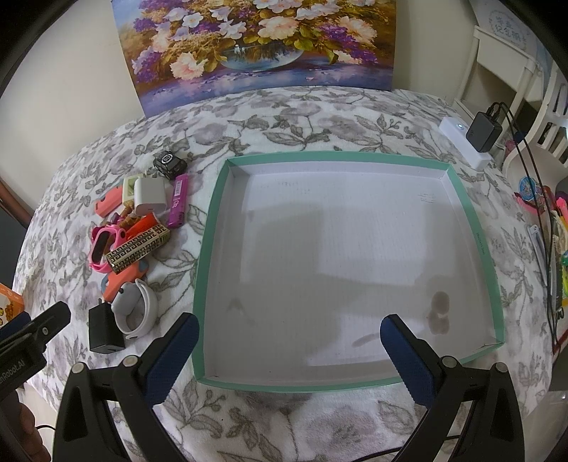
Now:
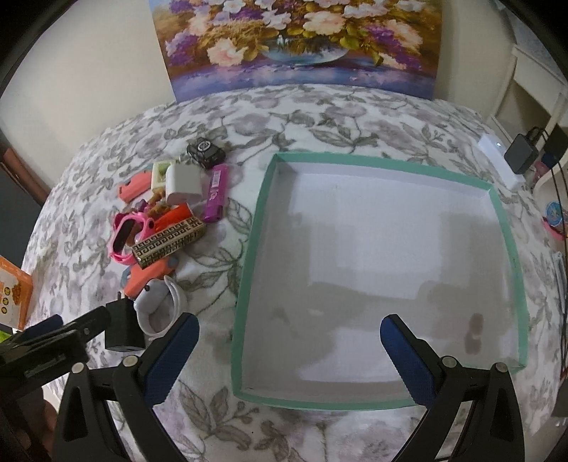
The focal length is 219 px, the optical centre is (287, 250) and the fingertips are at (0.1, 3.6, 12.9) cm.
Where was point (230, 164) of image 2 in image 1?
[191, 173]
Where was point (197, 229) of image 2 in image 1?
[162, 235]
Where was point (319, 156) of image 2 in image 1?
[269, 156]
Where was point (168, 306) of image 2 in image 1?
[142, 306]
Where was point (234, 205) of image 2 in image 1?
[195, 210]
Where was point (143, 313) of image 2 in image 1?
[121, 315]
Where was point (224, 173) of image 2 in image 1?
[185, 182]
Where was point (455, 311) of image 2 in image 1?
[414, 291]
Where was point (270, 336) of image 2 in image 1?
[229, 325]
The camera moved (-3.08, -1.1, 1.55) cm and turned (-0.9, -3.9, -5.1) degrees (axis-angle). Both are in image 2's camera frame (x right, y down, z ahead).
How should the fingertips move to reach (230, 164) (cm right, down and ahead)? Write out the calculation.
In image 1: (191, 173)
Lens distortion: too large to triangulate
Depth ≈ 26.1 cm
Right of the camera ≈ -7.4 cm
Down from the camera ≈ -11.1 cm
Offset = (right, down, depth) - fingertips = (-7.4, -11.1, 26.1) - (0.1, 3.6, 12.9) = (-7.5, -14.7, 13.2) cm
Is that point where the fingertips would close? no
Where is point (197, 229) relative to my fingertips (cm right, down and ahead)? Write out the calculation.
In image 1: (162, 235)
Lens distortion: too large to triangulate
Depth ≈ 20.7 cm
Right of the camera ≈ -9.1 cm
Down from the camera ≈ -2.1 cm
Offset = (right, down, depth) - fingertips = (-9.1, -2.1, 20.7) - (0.1, 3.6, 12.9) = (-9.2, -5.7, 7.8) cm
Is that point where the fingertips would close? no
